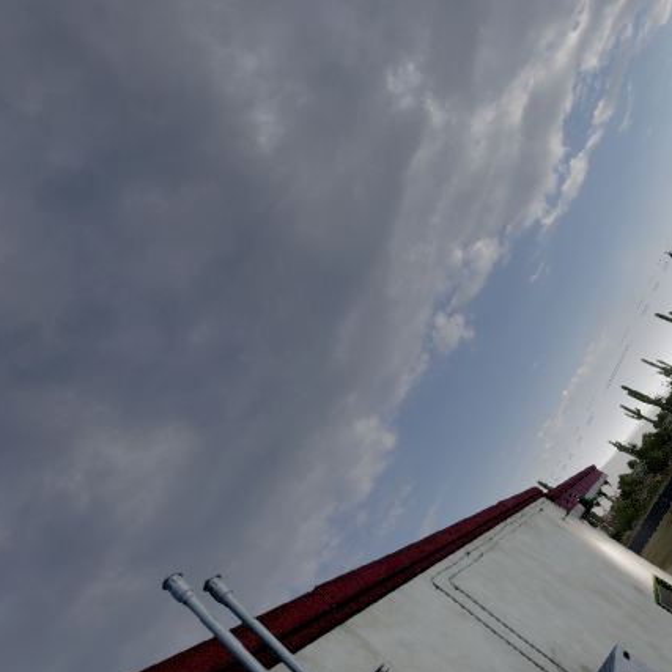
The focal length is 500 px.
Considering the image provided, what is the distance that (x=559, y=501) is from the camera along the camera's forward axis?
10.0 meters

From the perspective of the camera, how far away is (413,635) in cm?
321

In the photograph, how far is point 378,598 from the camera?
3.42 meters

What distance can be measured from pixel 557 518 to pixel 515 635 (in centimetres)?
531

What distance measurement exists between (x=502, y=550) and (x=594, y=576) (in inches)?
70.0

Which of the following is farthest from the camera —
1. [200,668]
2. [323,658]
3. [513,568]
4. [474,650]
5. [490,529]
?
[490,529]

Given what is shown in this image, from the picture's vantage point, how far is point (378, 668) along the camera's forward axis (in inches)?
105

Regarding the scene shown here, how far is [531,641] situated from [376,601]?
1.54 metres

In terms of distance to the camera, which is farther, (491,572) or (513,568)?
(513,568)

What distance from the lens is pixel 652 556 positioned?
73.2 ft

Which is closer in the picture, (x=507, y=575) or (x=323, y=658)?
(x=323, y=658)

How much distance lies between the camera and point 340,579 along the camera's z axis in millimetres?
3342

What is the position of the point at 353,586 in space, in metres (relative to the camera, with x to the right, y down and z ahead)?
(0.13, 1.77, 3.33)

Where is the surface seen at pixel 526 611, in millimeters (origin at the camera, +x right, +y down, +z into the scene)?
(1816, 2629, 4286)

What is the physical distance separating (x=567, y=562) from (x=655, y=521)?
27.1 meters

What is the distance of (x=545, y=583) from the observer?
5.17 m

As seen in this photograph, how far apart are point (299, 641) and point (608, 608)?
460cm

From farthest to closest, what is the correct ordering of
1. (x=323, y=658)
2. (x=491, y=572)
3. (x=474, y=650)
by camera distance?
1. (x=491, y=572)
2. (x=474, y=650)
3. (x=323, y=658)

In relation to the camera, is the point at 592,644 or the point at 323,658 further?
the point at 592,644

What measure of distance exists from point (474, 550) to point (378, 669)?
2.85m

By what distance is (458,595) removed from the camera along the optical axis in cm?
403

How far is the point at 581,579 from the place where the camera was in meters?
5.80

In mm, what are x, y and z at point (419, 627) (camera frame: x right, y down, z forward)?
(609, 2115, 3333)
